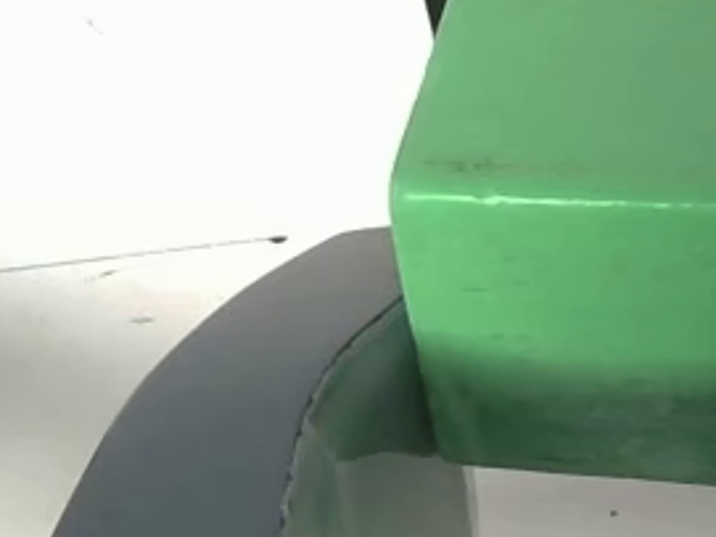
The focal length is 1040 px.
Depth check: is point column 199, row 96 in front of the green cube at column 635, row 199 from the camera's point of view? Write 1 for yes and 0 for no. 0
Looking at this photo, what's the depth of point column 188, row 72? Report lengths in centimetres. 24.7 centimetres
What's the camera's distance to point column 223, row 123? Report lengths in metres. 0.253 metres
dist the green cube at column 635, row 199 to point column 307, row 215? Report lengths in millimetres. 182 millimetres
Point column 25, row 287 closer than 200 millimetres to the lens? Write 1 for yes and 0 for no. 0
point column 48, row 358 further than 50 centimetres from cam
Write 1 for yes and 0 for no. 0
